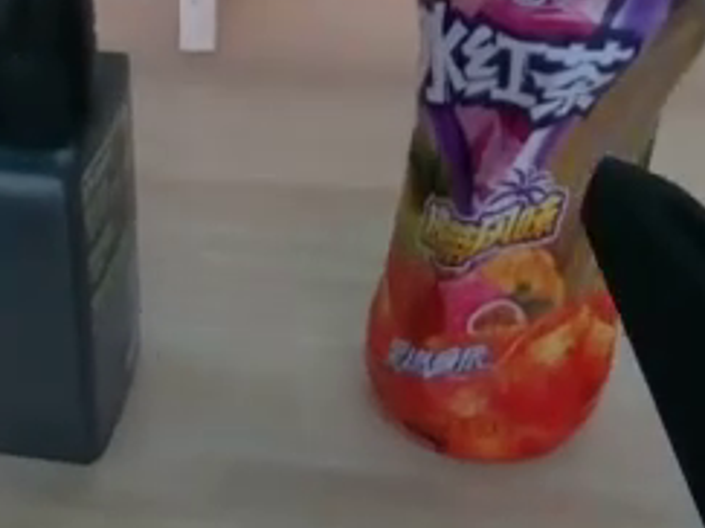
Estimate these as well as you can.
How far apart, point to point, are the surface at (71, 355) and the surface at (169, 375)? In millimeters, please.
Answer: About 70 mm.
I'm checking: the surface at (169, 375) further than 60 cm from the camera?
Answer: No.
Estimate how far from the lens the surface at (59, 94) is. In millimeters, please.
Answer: About 201 mm.
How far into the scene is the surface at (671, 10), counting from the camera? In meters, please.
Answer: About 0.202 m.
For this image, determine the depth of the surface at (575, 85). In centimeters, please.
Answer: About 21.4 cm.
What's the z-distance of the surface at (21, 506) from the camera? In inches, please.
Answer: About 10.1 in.
